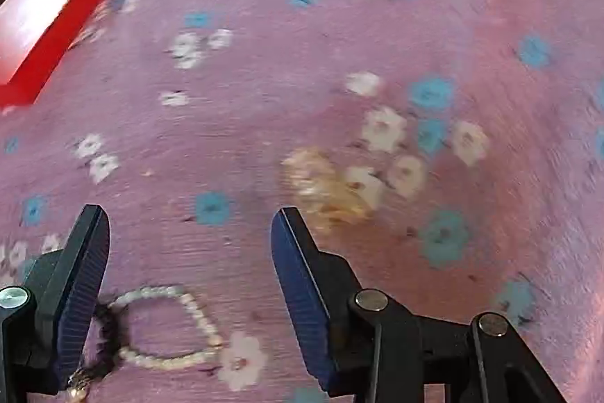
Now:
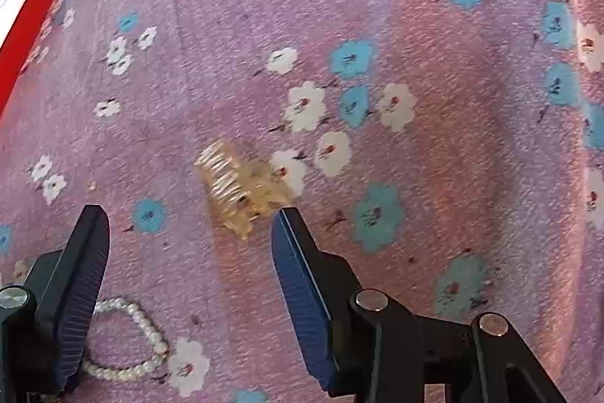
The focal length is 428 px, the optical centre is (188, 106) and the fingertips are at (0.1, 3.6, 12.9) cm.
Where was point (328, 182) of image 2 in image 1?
[401, 200]
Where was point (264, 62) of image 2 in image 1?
[344, 81]
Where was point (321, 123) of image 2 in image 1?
[397, 146]
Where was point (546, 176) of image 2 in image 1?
[590, 221]
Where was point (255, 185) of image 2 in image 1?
[333, 193]
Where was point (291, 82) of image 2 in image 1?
[370, 105]
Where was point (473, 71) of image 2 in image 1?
[536, 123]
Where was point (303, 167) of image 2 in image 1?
[378, 183]
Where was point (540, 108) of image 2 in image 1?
[590, 162]
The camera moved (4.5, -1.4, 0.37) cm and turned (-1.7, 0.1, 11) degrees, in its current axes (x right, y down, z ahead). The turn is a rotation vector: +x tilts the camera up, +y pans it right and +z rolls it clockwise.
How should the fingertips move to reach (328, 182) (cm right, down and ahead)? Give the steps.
Match in image 1: (401, 200)
Lens distortion: too large to triangulate
Depth ≈ 17.6 cm
Right of the camera ≈ 6.0 cm
Down from the camera ≈ 3.3 cm
From the fingertips = (right, down, depth) - fingertips = (6.0, 3.3, 17.6) - (0.1, 3.6, 12.9) = (5.9, -0.3, 4.7) cm
Would the fingertips close on that exact spot? no
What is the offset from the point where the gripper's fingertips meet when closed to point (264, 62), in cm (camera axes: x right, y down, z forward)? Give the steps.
Match in image 1: (344, 81)
Lens distortion: too large to triangulate
Depth ≈ 23.8 cm
Right of the camera = (x - centre x) * depth / focal length = (264 - 188) * 23.8 / 428 = 4.2 cm
Down from the camera = (y - centre y) * depth / focal length = (62 - 106) * 23.8 / 428 = -2.4 cm
From the fingertips = (right, down, depth) - fingertips = (4.2, -2.4, 23.8) - (0.1, 3.6, 12.9) = (4.1, -6.0, 10.9) cm
Would the fingertips close on that exact spot? no
